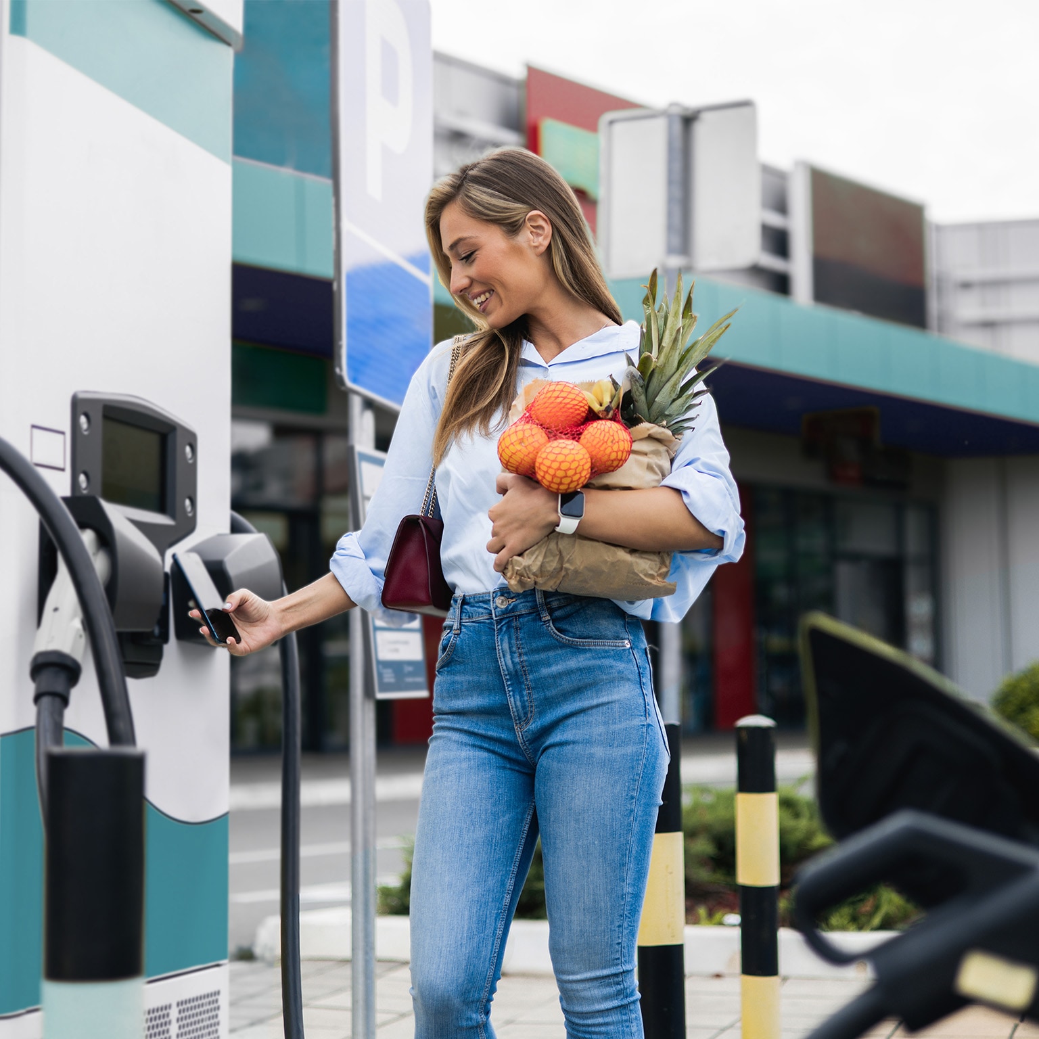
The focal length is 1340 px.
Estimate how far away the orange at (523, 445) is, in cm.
190.8
